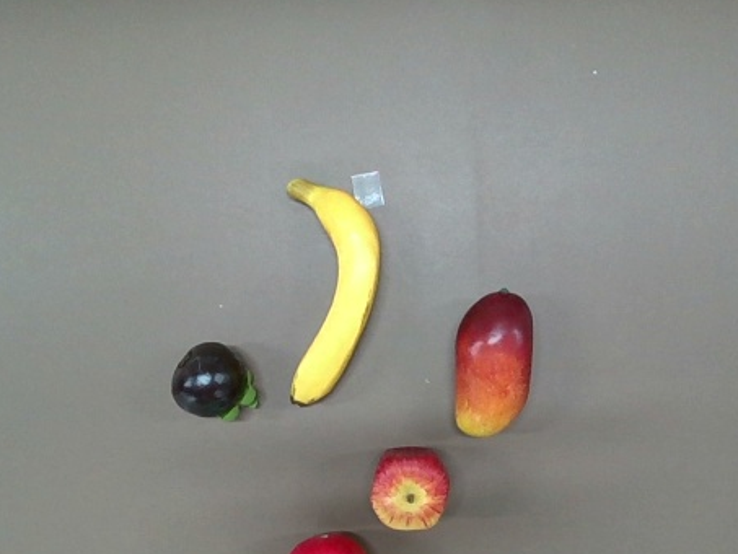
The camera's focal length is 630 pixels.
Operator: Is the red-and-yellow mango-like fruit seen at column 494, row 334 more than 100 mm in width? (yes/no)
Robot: no
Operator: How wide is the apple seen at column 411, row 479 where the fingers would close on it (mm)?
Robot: 61
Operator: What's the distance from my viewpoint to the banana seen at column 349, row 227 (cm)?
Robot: 51.4
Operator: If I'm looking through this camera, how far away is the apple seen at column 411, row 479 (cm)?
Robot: 50.3
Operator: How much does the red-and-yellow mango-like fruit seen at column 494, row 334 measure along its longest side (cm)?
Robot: 11.5
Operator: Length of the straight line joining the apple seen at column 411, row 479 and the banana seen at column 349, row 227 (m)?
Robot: 0.209
